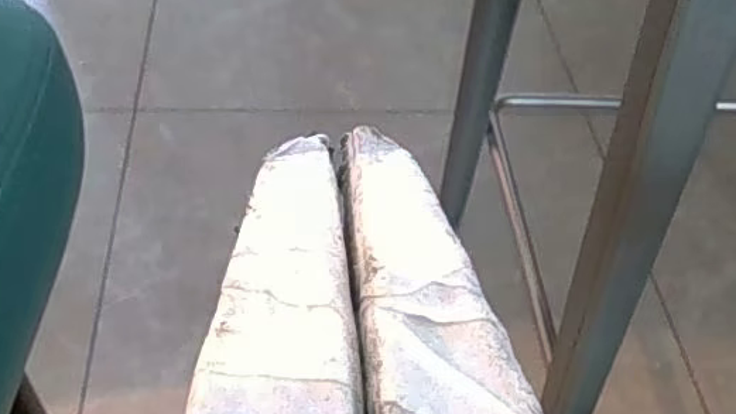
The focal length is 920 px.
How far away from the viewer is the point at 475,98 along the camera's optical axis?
0.965 m

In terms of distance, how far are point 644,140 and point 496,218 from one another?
582mm

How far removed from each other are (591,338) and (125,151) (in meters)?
0.707

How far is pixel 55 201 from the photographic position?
0.246 meters

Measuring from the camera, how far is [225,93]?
4.086 ft

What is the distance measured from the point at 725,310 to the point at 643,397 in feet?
0.535

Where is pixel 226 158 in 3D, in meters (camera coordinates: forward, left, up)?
(1.145, 0.181, 0.061)

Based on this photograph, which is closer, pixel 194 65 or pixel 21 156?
pixel 21 156

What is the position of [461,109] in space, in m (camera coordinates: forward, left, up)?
(0.982, -0.094, 0.103)

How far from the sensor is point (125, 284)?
980 mm

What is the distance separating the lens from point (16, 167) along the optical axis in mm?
228

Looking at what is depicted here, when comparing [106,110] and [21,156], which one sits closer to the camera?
[21,156]

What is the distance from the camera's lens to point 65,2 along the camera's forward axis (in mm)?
1399

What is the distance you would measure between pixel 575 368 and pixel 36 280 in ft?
1.595

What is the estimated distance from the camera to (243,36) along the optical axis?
1355 mm

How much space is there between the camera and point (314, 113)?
1236 millimetres

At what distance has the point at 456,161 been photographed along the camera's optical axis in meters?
1.024

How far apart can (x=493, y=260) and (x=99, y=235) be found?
17.77 inches

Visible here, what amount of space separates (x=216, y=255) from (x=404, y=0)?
0.612m

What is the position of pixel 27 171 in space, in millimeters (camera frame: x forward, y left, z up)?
(234, 90, 10)
